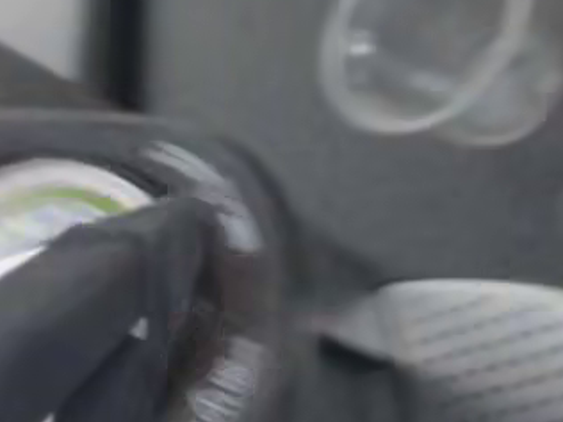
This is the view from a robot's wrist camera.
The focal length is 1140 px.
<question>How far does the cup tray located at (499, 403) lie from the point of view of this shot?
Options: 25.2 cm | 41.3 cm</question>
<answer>41.3 cm</answer>
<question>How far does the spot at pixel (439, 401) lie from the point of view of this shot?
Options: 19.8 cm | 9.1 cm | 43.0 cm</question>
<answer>43.0 cm</answer>
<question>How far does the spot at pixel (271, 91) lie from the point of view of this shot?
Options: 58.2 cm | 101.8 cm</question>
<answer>58.2 cm</answer>
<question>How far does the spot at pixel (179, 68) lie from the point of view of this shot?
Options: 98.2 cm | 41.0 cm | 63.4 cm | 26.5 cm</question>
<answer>63.4 cm</answer>
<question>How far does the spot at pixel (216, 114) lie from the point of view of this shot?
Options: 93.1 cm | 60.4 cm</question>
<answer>60.4 cm</answer>
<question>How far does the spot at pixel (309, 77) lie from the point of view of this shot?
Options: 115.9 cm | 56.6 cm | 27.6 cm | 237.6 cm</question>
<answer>56.6 cm</answer>
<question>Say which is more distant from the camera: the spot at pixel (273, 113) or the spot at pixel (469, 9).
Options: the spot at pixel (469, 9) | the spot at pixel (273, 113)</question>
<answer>the spot at pixel (273, 113)</answer>
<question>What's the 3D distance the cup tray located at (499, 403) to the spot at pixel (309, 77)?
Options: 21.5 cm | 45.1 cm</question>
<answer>21.5 cm</answer>
